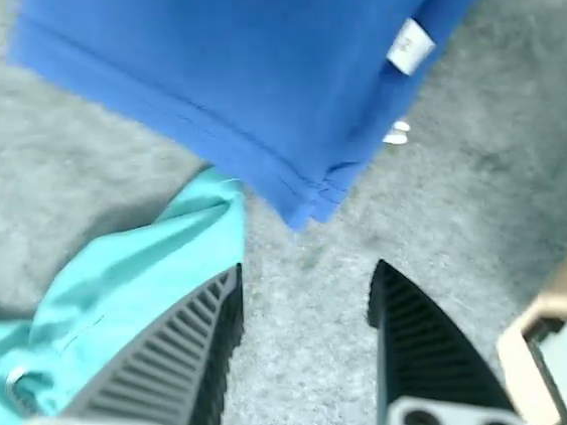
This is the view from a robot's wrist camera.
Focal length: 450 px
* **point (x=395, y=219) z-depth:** 206 millimetres.
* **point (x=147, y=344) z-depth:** 96 millimetres.
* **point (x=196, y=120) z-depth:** 195 millimetres.
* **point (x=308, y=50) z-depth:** 176 millimetres.
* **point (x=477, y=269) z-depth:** 210 millimetres.
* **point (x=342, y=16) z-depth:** 170 millimetres.
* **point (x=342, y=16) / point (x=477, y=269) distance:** 126 millimetres.
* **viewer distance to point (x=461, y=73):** 180 millimetres.
